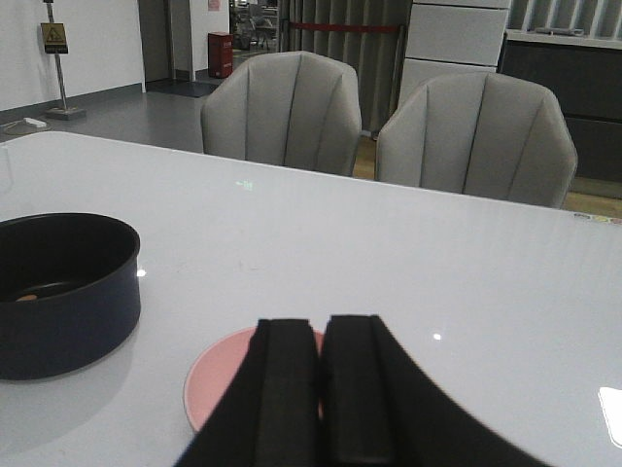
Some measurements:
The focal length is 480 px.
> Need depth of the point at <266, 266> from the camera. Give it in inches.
24.4 in from the camera.
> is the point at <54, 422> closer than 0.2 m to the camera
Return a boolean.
false
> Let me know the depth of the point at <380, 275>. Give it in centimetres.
Estimated at 61.5 cm.
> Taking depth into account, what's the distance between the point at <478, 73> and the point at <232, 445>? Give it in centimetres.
Roughly 144.2 cm in a straight line.
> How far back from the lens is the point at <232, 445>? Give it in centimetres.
Estimated at 7.1 cm.
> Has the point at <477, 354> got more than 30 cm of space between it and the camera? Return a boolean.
true
